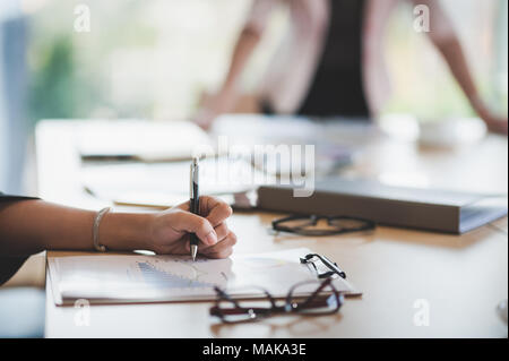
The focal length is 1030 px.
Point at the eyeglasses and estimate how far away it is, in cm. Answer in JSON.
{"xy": [272, 307], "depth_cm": 101.8}
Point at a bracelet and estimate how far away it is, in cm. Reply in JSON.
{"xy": [96, 230], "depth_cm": 121.1}
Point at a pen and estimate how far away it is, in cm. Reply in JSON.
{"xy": [195, 203], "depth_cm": 119.3}
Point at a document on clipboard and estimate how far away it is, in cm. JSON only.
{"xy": [178, 277], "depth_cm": 110.1}
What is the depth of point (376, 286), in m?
1.11
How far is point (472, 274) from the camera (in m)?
1.17
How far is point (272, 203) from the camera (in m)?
1.48
